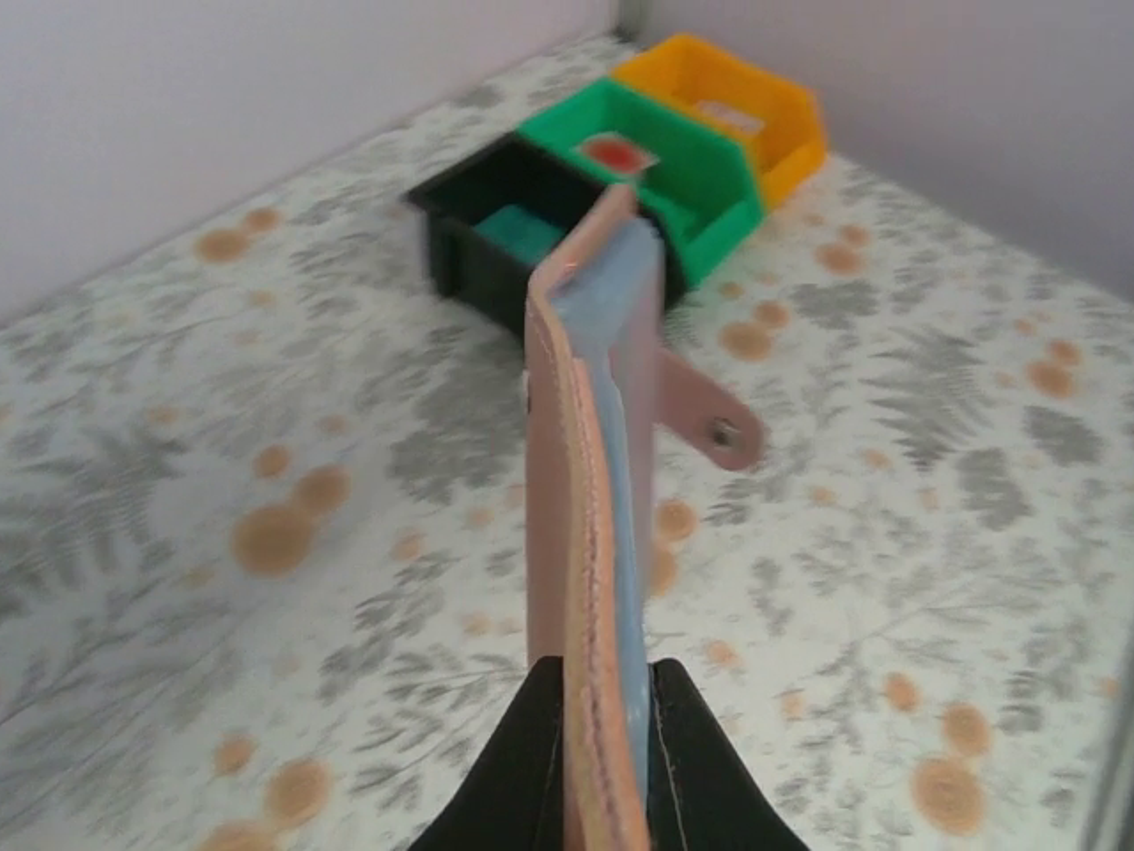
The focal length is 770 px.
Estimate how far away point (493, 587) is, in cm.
44.7
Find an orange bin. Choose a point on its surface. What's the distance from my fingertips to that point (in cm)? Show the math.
Where the fingertips would meet: at (611, 701), depth: about 9.5 cm
Orange bin: at (690, 75), depth: about 73.0 cm
Forward = object depth - fingertip depth = 73.0 - 9.5 = 63.5 cm
Right of the fingertips: about 8.7 cm
Down from the fingertips: about -36.7 cm
Total distance = sqrt(forward^2 + right^2 + down^2) = sqrt(63.5^2 + 8.7^2 + (-36.7)^2) = 73.9 cm
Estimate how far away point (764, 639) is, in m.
0.449
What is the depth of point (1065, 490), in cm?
54.6
